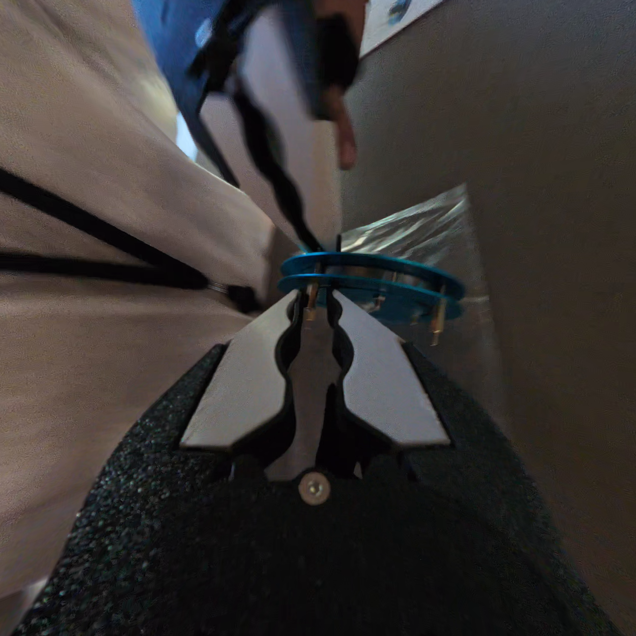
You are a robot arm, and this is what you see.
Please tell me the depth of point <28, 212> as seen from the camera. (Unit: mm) About 174 mm.
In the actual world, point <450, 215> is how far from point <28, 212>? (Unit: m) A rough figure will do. About 0.30 m.
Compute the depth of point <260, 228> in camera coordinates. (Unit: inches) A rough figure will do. About 13 in.
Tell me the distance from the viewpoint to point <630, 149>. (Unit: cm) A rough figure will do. About 17 cm.
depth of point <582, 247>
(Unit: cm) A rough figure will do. About 17 cm.
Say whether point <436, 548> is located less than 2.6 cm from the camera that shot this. No.
